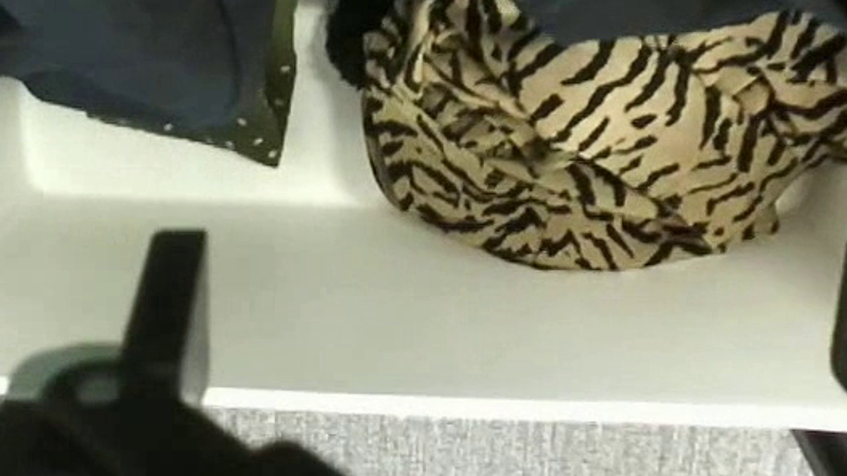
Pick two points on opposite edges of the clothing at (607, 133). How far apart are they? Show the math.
Physical span ≈ 17.7 cm
Endpoints: (362, 101), (827, 162)
Span in the image = √((827 − 362)² + (162 − 101)²) = 469 px
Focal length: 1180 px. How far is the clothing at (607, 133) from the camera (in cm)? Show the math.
Distance = focal length × physical span / span in the image = 1180 × 17.7 / 469 = 44.5 cm
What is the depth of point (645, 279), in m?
0.467
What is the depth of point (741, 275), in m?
0.458
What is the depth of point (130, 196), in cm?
57.3
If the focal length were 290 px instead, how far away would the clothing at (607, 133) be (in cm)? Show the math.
Distance = focal length × physical span / span in the image = 290 × 17.7 / 469 = 10.9 cm
